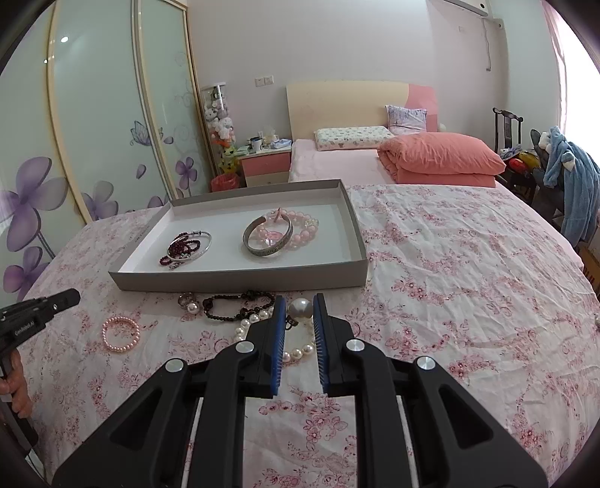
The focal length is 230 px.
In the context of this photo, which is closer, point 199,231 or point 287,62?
point 199,231

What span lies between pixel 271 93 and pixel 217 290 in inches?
87.20

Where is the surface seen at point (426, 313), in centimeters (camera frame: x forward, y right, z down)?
(18.4, 11.7, 6.5)

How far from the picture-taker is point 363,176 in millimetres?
1244

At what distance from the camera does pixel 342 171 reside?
1331 mm

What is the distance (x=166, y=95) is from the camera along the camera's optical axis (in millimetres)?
1334

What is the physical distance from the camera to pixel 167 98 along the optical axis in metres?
1.364

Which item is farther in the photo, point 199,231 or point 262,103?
point 262,103

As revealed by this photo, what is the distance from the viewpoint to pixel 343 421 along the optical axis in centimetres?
12.3

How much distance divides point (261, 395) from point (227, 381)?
0.013 metres

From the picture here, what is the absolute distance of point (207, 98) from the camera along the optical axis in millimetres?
1736

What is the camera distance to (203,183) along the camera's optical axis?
2.052 metres

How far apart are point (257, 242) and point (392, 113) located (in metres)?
2.102

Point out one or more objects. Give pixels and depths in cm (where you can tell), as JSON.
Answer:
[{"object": "black bead bracelet", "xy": [210, 302]}, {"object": "large grey-white pearl", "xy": [300, 308], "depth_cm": 12.3}]

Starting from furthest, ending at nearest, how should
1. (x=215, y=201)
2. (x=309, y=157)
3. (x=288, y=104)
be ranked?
(x=288, y=104) → (x=309, y=157) → (x=215, y=201)

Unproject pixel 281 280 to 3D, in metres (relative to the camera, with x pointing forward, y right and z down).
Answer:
(0.217, -0.018, 0.034)

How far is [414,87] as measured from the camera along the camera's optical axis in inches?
66.28

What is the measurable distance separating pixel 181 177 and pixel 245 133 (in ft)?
2.696
